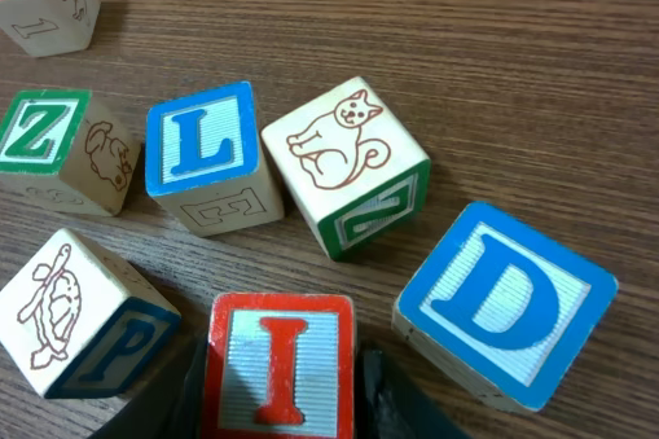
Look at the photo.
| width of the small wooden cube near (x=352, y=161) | 3 cm |
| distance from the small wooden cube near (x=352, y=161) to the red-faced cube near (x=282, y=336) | 4 cm |
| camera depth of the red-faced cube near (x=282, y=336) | 9 cm |
